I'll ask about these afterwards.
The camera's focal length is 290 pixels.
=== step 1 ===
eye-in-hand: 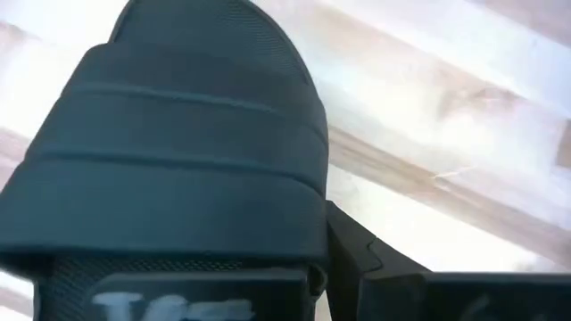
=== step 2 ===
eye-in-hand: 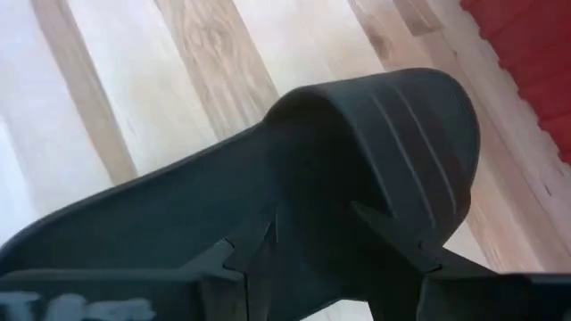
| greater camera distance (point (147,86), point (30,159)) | point (147,86) |
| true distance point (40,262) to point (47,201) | 4.1 centimeters |
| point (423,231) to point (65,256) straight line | 13.5 centimeters |
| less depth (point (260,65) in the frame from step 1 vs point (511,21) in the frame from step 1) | point (260,65) in the frame from step 1 |
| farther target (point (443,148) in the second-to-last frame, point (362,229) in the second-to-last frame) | point (443,148) in the second-to-last frame |
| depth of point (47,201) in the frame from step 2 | 13.3 centimeters |
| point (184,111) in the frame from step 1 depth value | 7.4 centimeters |
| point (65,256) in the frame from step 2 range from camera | 10.6 centimeters |
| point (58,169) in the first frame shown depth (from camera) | 6.2 centimeters |
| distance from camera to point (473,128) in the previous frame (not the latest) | 17.9 centimeters |
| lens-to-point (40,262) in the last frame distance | 10.4 centimeters |
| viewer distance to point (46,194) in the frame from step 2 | 13.3 centimeters |
